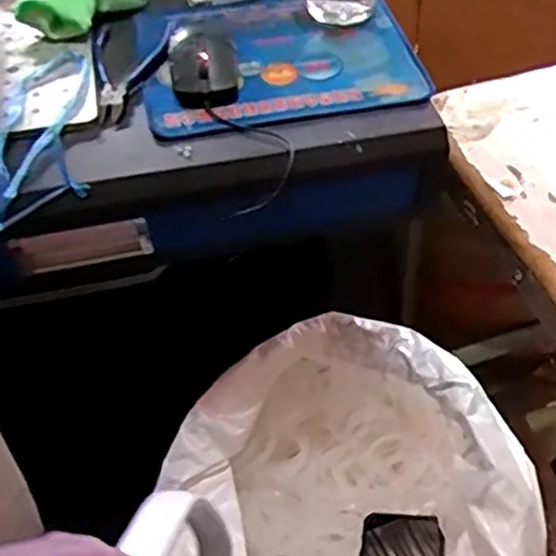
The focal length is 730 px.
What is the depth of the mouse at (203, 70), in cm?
68.0
